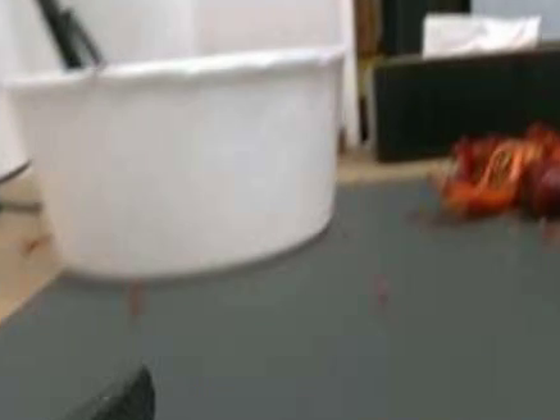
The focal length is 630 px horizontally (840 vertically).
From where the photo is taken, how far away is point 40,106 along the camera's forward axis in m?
0.36

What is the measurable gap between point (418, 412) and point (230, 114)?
18.2 centimetres

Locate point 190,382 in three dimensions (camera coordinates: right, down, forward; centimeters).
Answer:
(-3.6, 5.3, 25.4)

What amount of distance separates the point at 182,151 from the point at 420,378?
0.17m

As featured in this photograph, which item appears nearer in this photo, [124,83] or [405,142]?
[124,83]

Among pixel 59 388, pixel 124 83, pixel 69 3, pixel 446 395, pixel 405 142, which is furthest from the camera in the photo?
pixel 69 3

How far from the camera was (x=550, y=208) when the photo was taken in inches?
15.55

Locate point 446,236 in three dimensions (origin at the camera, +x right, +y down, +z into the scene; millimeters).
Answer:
(107, 13, 393)

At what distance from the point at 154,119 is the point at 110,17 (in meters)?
0.52

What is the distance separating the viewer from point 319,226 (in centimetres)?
42.3

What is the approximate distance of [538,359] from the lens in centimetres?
23.2

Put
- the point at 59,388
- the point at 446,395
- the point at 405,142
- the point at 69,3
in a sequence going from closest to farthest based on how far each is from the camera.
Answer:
the point at 446,395 < the point at 59,388 < the point at 405,142 < the point at 69,3

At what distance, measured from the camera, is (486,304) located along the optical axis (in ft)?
0.94

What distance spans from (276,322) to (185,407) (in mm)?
75

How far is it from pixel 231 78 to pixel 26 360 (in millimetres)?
146

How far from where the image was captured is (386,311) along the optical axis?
0.29m

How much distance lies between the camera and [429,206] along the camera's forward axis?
1.530 ft

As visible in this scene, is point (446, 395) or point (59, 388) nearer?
point (446, 395)

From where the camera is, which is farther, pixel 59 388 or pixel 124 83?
pixel 124 83

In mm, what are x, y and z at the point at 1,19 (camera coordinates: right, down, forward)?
(-341, -173, 839)

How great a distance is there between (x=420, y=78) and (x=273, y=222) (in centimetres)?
31.0

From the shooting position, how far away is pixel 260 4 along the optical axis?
79.3 cm

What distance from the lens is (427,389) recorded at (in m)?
0.22
